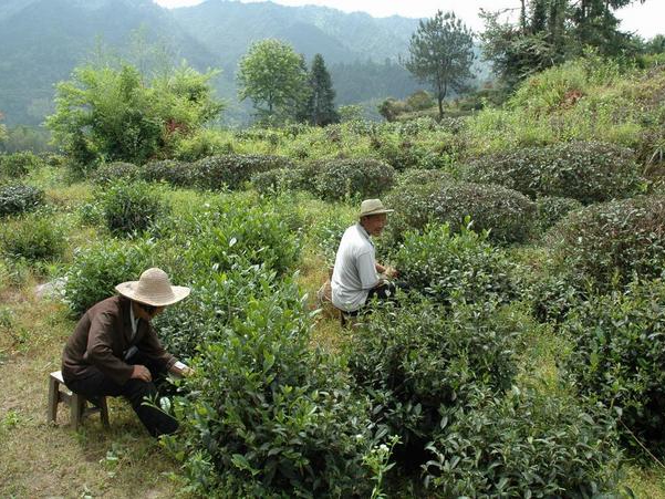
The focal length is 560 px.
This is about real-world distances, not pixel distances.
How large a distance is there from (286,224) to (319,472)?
4635 mm

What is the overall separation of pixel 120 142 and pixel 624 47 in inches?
811

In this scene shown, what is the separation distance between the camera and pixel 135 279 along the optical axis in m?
5.55

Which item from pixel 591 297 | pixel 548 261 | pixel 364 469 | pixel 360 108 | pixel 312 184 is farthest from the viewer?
pixel 360 108

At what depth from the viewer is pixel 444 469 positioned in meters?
2.95

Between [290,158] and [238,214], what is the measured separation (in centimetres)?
805

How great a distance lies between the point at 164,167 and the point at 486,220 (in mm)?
9597

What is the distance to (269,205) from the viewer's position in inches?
325

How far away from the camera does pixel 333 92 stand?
52595 millimetres

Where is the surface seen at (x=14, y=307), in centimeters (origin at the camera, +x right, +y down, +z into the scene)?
(-378, 68, 673)

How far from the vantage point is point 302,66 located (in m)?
60.7

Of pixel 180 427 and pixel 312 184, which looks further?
pixel 312 184

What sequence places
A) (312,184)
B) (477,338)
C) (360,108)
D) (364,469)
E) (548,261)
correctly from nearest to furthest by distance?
(364,469) → (477,338) → (548,261) → (312,184) → (360,108)

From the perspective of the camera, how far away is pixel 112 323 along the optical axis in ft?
13.2

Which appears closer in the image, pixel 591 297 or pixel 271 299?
pixel 271 299

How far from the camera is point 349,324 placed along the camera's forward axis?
4.86 metres

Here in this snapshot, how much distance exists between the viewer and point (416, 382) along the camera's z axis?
141 inches

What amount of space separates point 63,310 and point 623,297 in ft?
18.3

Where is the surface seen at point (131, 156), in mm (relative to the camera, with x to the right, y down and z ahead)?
(-6430, -2968, 18011)

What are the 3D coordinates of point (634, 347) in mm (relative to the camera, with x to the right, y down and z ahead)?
(2051, 668, 3798)

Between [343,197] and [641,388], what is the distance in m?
7.89

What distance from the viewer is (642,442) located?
3.78m

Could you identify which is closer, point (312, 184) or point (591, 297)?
point (591, 297)
